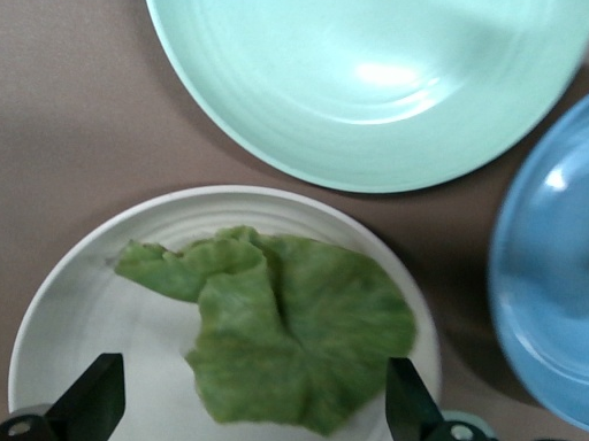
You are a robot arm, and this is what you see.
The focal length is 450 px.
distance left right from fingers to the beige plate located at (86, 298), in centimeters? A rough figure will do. For the beige plate located at (86, 298): 8cm to the left.
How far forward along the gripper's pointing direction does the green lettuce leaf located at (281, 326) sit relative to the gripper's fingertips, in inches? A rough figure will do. 2in from the fingertips.
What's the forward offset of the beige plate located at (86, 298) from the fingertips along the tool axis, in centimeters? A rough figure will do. 4cm or so.
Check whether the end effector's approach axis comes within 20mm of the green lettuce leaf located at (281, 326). yes
